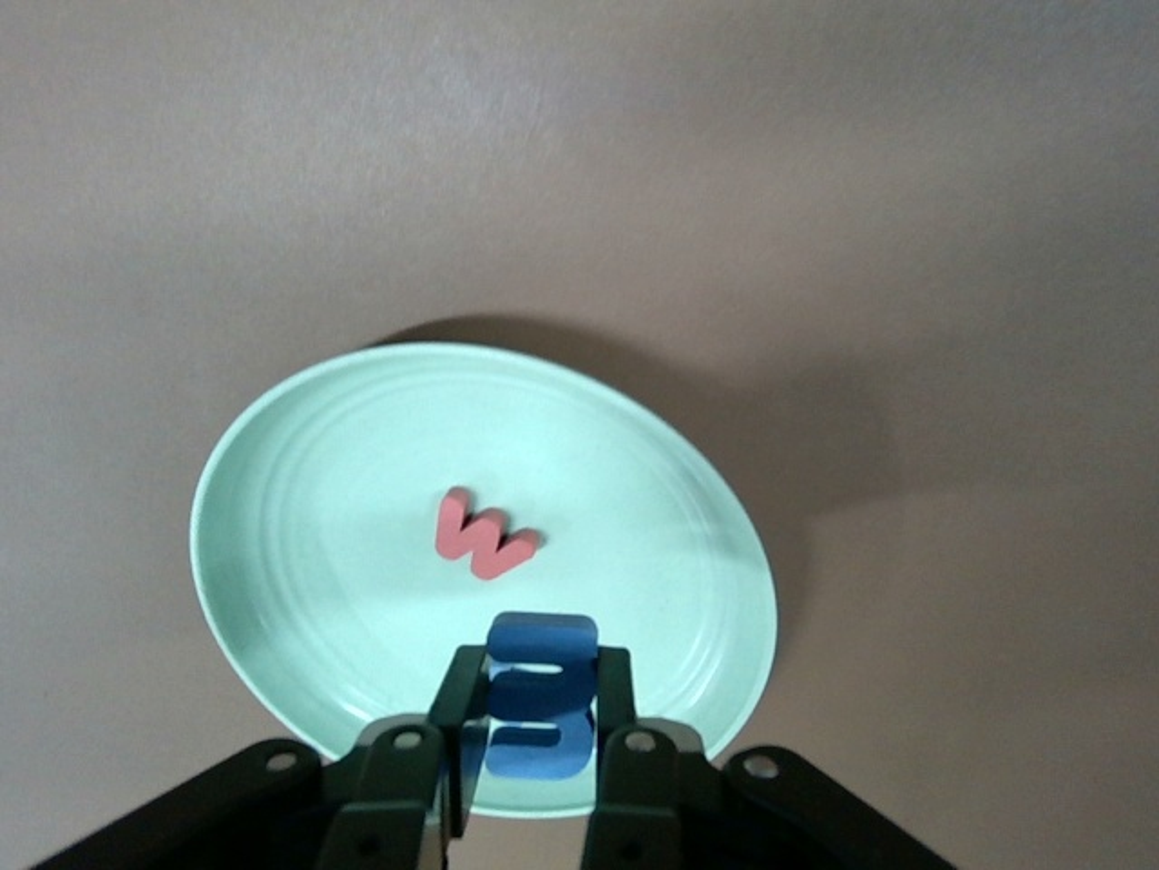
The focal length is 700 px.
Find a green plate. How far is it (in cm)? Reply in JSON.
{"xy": [339, 615], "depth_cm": 27.4}
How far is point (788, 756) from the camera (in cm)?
11.2
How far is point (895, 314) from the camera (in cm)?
20.0
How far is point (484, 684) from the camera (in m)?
0.150
